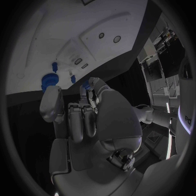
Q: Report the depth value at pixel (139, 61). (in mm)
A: 1109 millimetres
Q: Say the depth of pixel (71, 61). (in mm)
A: 129 millimetres
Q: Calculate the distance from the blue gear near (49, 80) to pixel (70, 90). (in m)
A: 0.252 metres
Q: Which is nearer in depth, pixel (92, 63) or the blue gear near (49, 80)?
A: the blue gear near (49, 80)
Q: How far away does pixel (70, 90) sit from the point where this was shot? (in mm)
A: 379 millimetres
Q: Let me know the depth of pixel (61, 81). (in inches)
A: 8.1 inches
